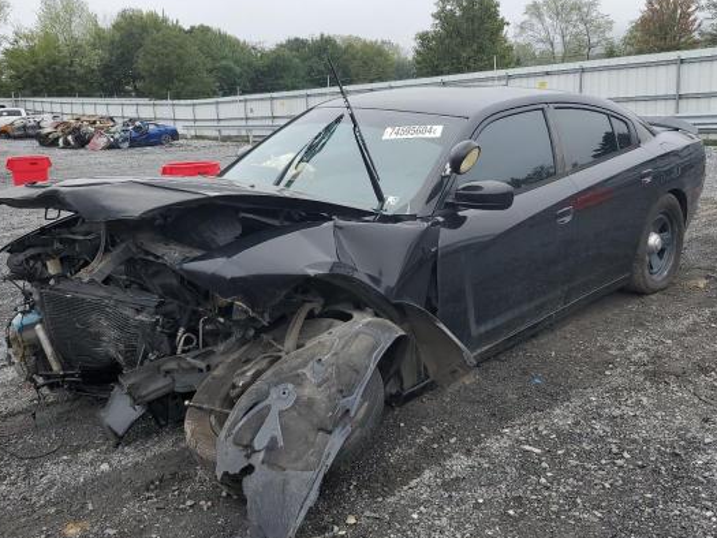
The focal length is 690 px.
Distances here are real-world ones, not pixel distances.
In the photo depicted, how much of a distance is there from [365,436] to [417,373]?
52 cm

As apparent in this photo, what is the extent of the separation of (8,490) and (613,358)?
3.40m

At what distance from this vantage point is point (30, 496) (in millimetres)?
3035

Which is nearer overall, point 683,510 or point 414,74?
point 683,510

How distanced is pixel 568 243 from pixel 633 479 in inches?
63.9

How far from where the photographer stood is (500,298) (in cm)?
373

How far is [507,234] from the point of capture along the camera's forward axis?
371cm

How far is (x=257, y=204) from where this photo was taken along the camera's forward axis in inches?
119

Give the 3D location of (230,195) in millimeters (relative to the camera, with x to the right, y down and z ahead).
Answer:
(-543, -310, 2940)

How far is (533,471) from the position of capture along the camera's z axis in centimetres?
305

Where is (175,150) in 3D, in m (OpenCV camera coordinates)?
(-6.48, -4.19, 24.66)

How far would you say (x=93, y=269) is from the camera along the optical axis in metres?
3.28

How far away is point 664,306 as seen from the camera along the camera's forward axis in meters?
5.17

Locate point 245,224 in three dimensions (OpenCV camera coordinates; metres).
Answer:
(-0.51, -0.20, 3.12)

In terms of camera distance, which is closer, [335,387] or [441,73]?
[335,387]

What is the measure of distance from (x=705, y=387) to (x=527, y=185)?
151 centimetres

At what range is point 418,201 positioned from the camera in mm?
3458

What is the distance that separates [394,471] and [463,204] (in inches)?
51.6

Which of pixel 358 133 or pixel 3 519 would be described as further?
pixel 358 133

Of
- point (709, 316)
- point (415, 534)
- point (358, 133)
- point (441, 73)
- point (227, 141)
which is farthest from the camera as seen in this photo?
point (441, 73)

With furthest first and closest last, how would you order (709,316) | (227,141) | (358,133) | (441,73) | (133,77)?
(133,77), (441,73), (227,141), (709,316), (358,133)

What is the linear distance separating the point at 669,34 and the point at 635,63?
36657 mm

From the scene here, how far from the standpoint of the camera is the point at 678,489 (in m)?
2.87
